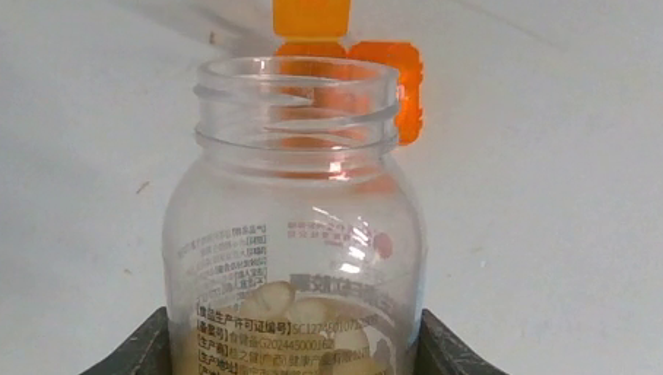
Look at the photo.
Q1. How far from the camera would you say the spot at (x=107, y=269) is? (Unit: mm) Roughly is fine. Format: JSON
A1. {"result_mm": 260}

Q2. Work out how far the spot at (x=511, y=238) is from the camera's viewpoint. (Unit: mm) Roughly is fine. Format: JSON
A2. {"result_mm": 271}

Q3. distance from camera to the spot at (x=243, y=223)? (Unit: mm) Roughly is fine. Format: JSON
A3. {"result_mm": 101}

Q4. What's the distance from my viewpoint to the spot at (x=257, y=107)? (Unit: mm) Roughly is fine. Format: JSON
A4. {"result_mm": 98}

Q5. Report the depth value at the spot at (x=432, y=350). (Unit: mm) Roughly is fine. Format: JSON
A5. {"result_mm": 112}

